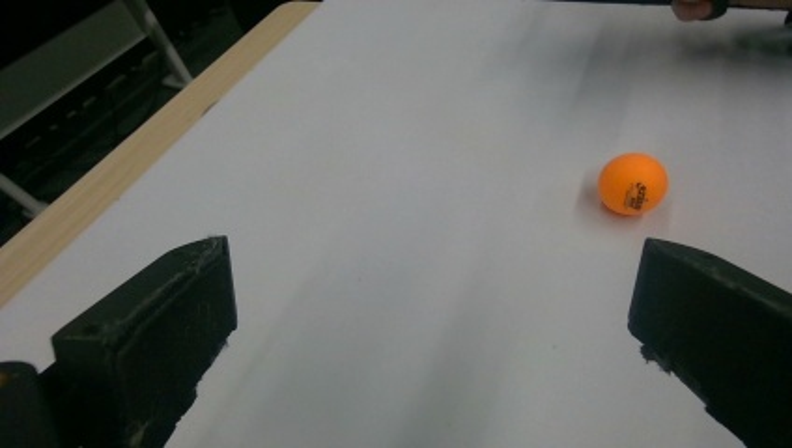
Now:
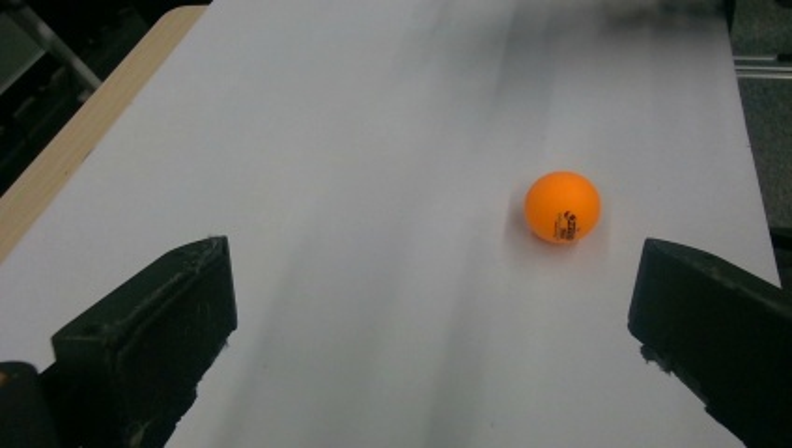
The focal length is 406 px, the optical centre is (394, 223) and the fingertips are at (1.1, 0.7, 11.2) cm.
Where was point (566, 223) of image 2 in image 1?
[637, 192]
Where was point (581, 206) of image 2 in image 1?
[650, 181]
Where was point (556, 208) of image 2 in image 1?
[626, 182]
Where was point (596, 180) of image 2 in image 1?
[666, 161]
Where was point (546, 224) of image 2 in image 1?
[616, 195]
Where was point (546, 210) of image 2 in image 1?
[617, 183]
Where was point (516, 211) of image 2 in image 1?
[588, 185]
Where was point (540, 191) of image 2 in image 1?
[614, 168]
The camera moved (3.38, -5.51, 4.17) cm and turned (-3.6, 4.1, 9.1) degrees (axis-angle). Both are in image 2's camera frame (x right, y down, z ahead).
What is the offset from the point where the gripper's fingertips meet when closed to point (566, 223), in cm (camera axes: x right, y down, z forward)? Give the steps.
Match in image 1: (637, 192)
Lens distortion: small
Corrected for the turn = (637, 192) rotated by (3.6, -4.1, -9.1) degrees = (592, 133)
Parallax in y = 133 - 223 = -90 px
Pixels from centre = 133 - 223 = -90 px
Depth = (focal length * move down - pixels from centre * move ahead) / parallax = (406 * (-5.51) - (-90) * 4.17) / (-90) = (-2237.06 - (-375.3)) / (-90) = -1861.76 / (-90) = 20.7 cm
Right of the camera = (x - centre x) * depth / focal length = (566 - 394) * 20.7 / 406 = 8.8 cm
Down from the camera = (y - centre y) * depth / focal length = (223 - 223) * 20.7 / 406 = 0.0 cm
Offset = (right, down, depth) - fingertips = (8.8, 0.0, 20.7) - (1.1, 0.7, 11.2) = (7.7, -0.7, 9.5) cm
Would the fingertips close on that exact spot? no
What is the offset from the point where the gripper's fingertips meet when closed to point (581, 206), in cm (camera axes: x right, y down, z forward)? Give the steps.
Match in image 1: (650, 181)
Lens distortion: small
Corrected for the turn = (650, 181) rotated by (3.6, -4.1, -9.1) degrees = (602, 121)
Parallax in y = 121 - 206 = -85 px
Pixels from centre = 121 - 223 = -102 px
Depth = (focal length * move down - pixels from centre * move ahead) / parallax = (406 * (-5.51) - (-102) * 4.17) / (-85) = (-2237.06 - (-425.34)) / (-85) = -1811.72 / (-85) = 21.3 cm
Right of the camera = (x - centre x) * depth / focal length = (581 - 394) * 21.3 / 406 = 9.8 cm
Down from the camera = (y - centre y) * depth / focal length = (206 - 223) * 21.3 / 406 = -0.9 cm
Offset = (right, down, depth) - fingertips = (9.8, -0.9, 21.3) - (1.1, 0.7, 11.2) = (8.7, -1.6, 10.1) cm
Would the fingertips close on that exact spot? no
